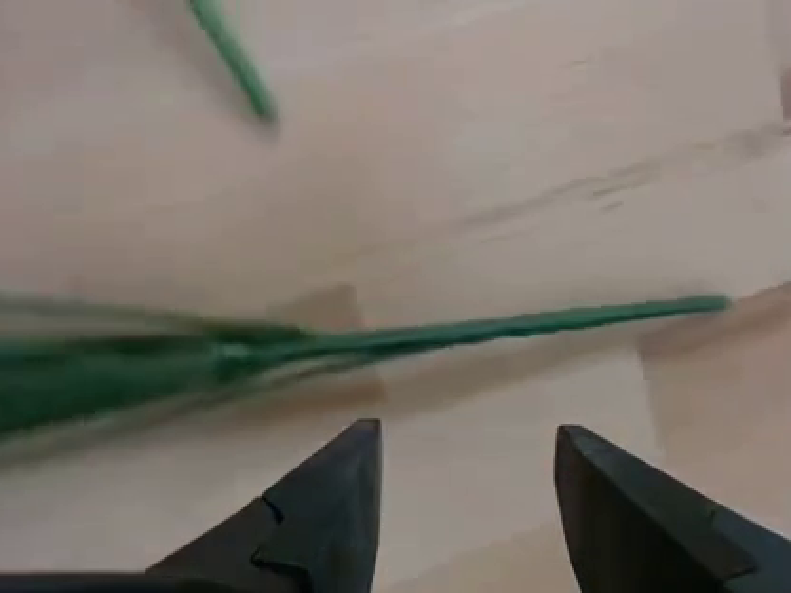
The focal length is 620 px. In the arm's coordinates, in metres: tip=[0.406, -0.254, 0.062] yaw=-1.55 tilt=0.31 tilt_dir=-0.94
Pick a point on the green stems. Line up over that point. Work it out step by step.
Green stems: pixel (40, 362)
Going straight down, the gripper lands at: (414, 392)
Offset right in the image: about -0.085 m
Offset up in the image: about 0.013 m
Image right, in the arm's axes = (cos(yaw), sin(yaw)) = (cos(-1.55), sin(-1.55)) = (0.021, -1.000)
Image up, in the arm's axes = (-sin(yaw), cos(yaw)) = (1.000, 0.021)
Move = offset right * image right + offset up * image up = -0.085 * (0.021, -1.000) + 0.013 * (1.000, 0.021) = (0.011, 0.085) m
Goal = tip + move = (0.406, -0.254) + (0.011, 0.085) = (0.417, -0.169) m
Distance to move = sqrt(0.011^2 + 0.085^2) = 0.086 m
Lined up to begin with (within 0.02 m)? 0.086 >= 0.02, so no
